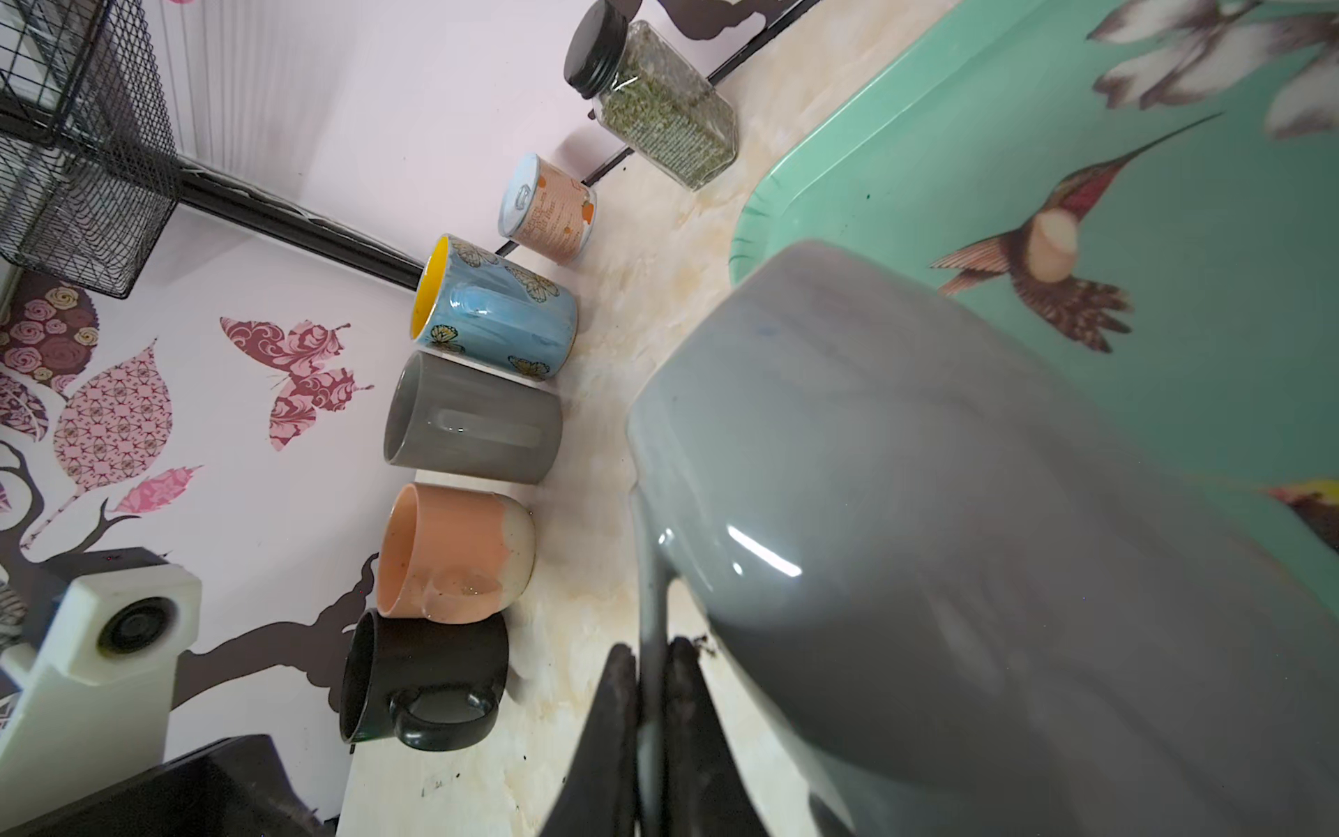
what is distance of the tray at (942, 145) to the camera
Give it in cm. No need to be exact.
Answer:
19 cm
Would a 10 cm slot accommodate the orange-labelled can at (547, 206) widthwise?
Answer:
Yep
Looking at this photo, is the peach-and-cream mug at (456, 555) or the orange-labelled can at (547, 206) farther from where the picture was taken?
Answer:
The orange-labelled can
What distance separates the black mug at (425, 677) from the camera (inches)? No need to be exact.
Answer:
13 in
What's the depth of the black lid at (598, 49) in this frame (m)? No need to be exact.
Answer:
0.24 m
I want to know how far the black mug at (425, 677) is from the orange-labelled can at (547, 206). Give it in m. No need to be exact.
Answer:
0.35 m
